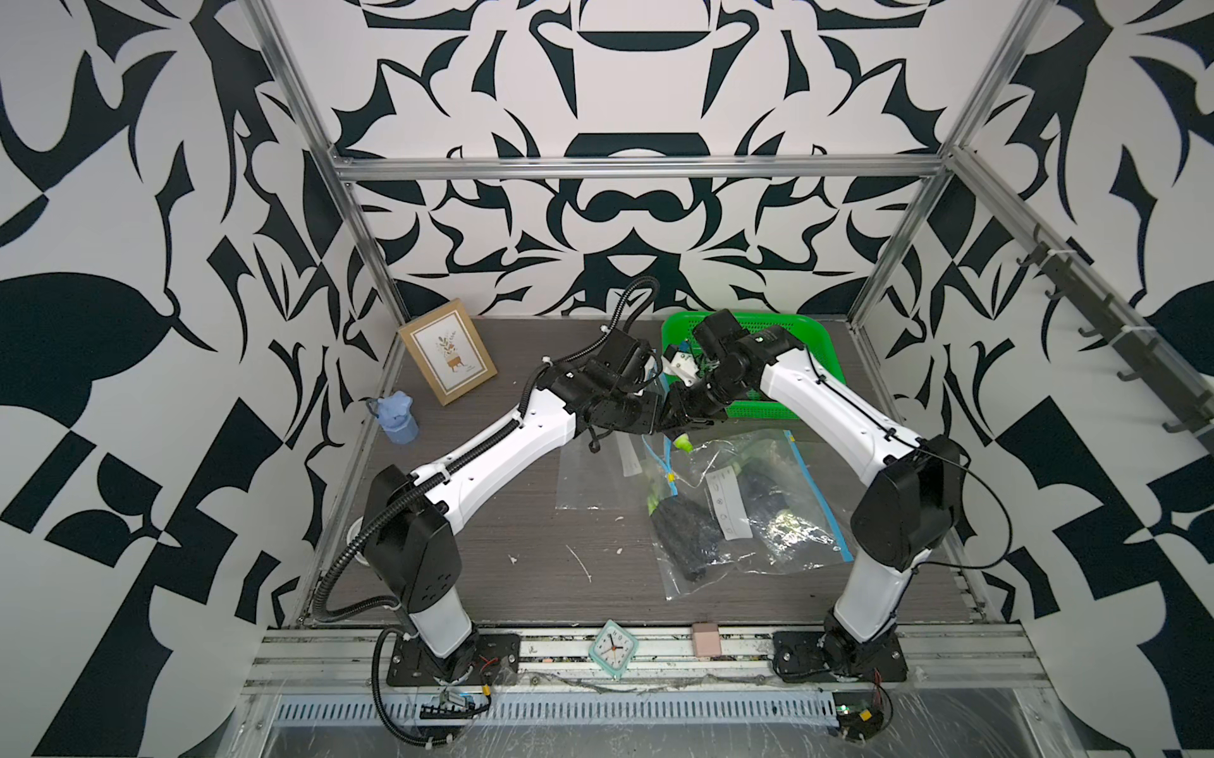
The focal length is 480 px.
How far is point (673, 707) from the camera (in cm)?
72.1
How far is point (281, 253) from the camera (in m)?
0.829
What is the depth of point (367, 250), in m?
1.085
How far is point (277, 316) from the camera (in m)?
0.822
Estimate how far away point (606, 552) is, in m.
0.864
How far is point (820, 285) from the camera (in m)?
1.203
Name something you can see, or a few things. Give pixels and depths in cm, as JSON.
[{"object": "near clear zip-top bag", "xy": [743, 503], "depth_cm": 84.6}, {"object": "small pink block", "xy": [706, 638], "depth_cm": 76.2}, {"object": "white perforated cable duct", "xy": [375, 711], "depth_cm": 70.1}, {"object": "mint square clock", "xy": [613, 649], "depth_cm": 74.5}, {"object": "gold framed plant picture", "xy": [446, 343], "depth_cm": 103.5}, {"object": "small green circuit board", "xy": [465, 700], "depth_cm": 71.9}]
